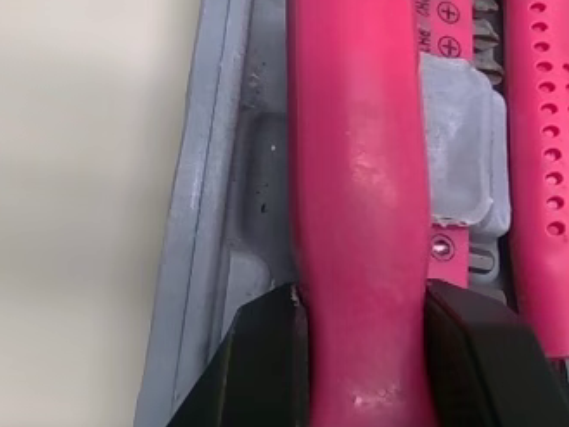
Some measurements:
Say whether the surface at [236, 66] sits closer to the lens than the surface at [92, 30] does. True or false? True
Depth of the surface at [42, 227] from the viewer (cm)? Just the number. 11.8
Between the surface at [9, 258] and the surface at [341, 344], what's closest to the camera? surface at [341, 344]
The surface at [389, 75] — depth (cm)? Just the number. 9.7
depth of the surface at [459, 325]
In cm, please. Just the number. 7.6
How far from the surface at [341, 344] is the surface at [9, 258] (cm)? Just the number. 6.2
